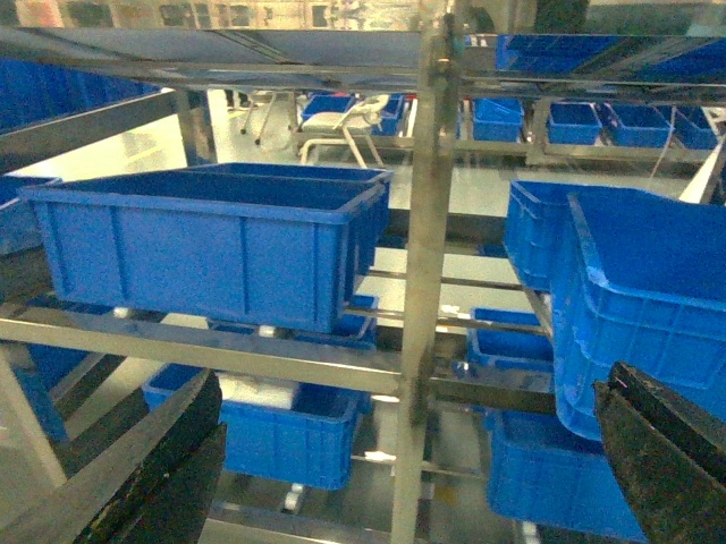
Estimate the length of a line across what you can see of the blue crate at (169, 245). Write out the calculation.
True size: about 44.0 cm
Endpoints: (44, 238), (347, 257)
Size in the image = sqrt((347 - 44)^2 + (257 - 238)^2) = 304 px
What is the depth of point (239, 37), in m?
0.481
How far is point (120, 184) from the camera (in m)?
0.786
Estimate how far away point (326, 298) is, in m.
0.610
